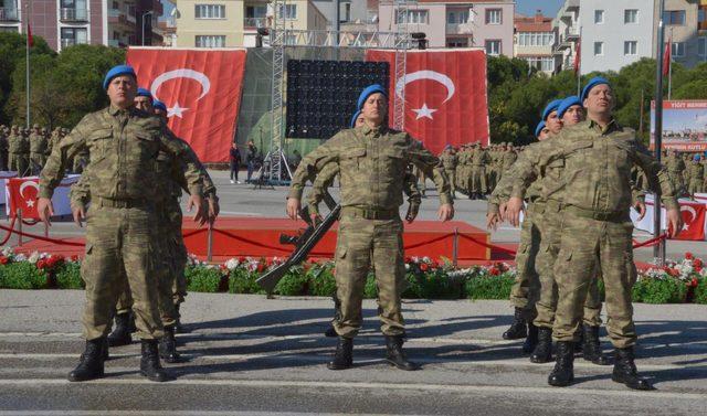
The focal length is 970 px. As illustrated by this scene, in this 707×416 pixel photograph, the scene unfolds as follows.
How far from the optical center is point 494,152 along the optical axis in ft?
115

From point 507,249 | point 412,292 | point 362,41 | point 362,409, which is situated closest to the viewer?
point 362,409

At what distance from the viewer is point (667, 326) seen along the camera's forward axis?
9.59 meters

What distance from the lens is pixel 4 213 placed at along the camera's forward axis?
867 inches

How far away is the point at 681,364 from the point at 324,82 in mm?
23236

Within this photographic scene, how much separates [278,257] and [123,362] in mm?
5069

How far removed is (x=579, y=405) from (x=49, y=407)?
11.5ft

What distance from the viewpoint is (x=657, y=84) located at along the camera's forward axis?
1330 centimetres

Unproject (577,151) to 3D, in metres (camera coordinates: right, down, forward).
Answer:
(1.63, -0.41, 7.04)

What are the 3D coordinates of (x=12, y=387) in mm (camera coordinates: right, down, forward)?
(-2395, 1265, 6809)

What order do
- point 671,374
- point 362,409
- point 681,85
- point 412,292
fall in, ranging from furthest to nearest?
point 681,85 → point 412,292 → point 671,374 → point 362,409

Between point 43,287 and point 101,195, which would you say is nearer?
point 101,195

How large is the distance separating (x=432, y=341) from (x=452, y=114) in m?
37.2

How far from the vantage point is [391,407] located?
6406 mm

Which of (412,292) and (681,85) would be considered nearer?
(412,292)

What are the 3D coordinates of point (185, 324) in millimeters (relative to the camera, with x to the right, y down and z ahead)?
(-1634, 1136, 9398)

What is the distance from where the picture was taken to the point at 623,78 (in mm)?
68062

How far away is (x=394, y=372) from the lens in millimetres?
7461

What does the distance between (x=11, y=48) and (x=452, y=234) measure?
65.5 metres

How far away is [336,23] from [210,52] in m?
7.84

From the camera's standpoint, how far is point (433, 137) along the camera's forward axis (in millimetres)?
45406

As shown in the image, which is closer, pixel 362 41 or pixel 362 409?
pixel 362 409

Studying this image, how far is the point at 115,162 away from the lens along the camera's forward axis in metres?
7.00
